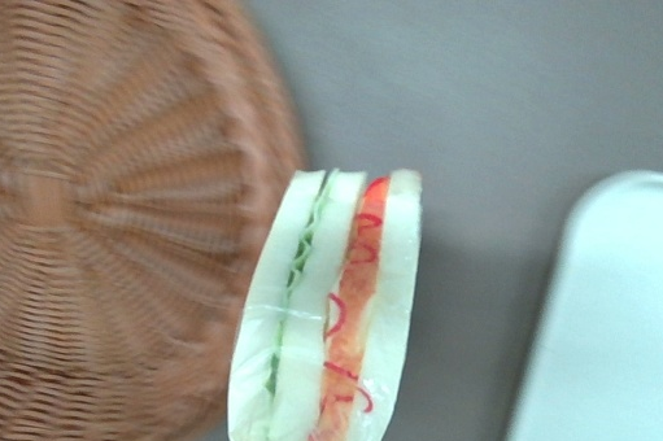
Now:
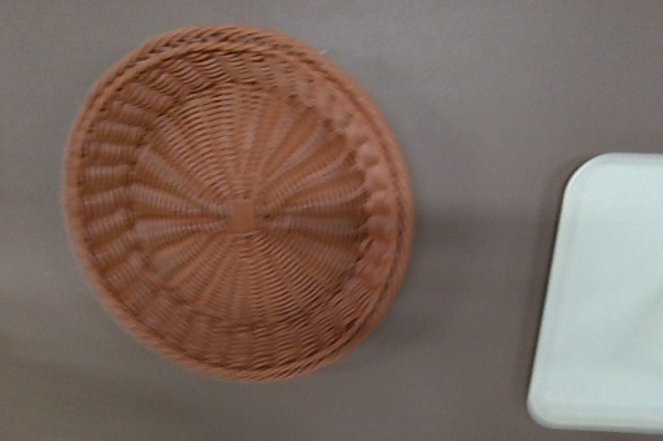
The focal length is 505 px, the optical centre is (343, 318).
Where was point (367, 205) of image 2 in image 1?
[247, 208]
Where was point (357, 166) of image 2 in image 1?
[234, 142]
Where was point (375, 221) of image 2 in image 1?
[258, 234]
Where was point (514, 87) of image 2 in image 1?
[503, 42]
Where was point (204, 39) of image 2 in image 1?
out of view
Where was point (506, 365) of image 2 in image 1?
out of view
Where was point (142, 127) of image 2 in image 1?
out of view
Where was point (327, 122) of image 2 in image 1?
[191, 64]
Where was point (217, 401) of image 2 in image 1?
out of view
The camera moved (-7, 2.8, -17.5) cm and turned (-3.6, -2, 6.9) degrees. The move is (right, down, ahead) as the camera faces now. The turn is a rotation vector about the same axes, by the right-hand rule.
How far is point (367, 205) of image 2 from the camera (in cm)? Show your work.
Same point in image 1: (247, 208)
Lens distortion: small
Without the rotation = (247, 208) rotated by (3.6, 2, -6.9) degrees = (249, 187)
Shift in x = 249 - 367 = -118 px
Pixels from centre = 249 - 343 = -94 px
Depth = (focal length * move right - pixels from centre * move ahead) / shift = (505 * (-7) - (-94) * (-17.5)) / (-118) = (-3535 - 1645) / (-118) = -5180 / (-118) = 43.9 cm
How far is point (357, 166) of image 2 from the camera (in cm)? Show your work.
Same point in image 1: (234, 142)
Lens distortion: small
Without the rotation = (234, 142) rotated by (3.6, 2, -6.9) degrees = (227, 121)
Shift in x = 227 - 357 = -130 px
Pixels from centre = 227 - 343 = -116 px
Depth = (focal length * move right - pixels from centre * move ahead) / shift = (505 * (-7) - (-116) * (-17.5)) / (-130) = (-3535 - 2030) / (-130) = -5565 / (-130) = 42.8 cm
